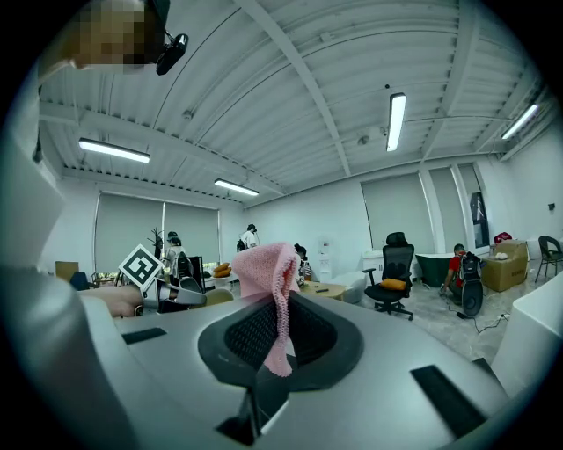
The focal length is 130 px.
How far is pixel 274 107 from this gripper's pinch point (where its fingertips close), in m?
1.97

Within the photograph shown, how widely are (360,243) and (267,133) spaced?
9.549 feet

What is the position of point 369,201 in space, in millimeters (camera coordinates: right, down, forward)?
(2048, -574, 2878)

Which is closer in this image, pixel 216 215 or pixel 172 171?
pixel 172 171

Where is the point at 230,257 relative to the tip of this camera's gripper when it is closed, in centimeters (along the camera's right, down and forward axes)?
(-180.3, 102.3, 414.2)

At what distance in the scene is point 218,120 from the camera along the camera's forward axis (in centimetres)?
139.8

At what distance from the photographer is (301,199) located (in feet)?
12.35

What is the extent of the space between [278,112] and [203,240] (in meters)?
3.78

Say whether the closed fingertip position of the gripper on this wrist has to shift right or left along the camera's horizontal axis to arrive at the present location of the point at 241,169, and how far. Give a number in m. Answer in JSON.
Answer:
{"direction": "left", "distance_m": 0.889}

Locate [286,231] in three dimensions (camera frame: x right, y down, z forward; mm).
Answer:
(56, 185, 3891)

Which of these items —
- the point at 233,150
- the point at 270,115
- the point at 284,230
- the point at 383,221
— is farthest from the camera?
the point at 284,230

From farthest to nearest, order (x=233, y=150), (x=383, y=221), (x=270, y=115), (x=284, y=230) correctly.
(x=284, y=230), (x=383, y=221), (x=233, y=150), (x=270, y=115)

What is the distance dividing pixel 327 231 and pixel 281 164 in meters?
1.95

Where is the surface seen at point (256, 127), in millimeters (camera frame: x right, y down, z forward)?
(-405, -1411, 1646)

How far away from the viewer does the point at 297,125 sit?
5.458ft

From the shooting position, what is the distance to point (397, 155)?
227.7 cm

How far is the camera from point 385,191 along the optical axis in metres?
2.69

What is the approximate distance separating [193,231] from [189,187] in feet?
4.11

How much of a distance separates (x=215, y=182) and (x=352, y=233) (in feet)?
10.45

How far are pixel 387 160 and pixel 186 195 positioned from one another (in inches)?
204.89

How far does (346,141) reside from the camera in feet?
6.59

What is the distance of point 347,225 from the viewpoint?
303.5cm

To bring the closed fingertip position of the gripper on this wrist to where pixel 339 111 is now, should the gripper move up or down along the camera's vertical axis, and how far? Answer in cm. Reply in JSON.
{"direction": "up", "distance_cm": 160.9}

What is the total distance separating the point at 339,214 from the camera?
124.39 inches

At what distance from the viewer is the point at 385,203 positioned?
8.767ft

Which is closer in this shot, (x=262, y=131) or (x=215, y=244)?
(x=262, y=131)

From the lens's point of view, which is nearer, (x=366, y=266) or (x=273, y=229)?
(x=366, y=266)
